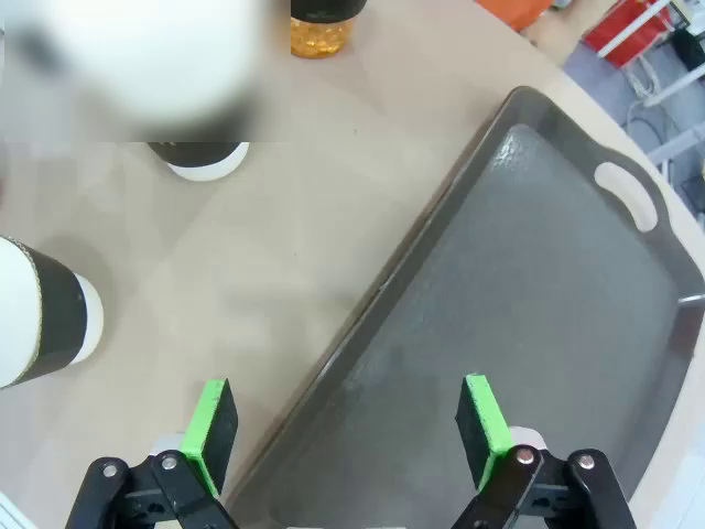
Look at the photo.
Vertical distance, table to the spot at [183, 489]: 162 millimeters
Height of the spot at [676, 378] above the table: 18 millimeters
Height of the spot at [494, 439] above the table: 155 millimeters
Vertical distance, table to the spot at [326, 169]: 0 millimeters
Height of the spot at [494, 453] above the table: 158 millimeters
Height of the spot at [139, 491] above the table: 157 millimeters
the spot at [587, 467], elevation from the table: 175 millimeters
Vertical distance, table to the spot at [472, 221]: 0 millimeters
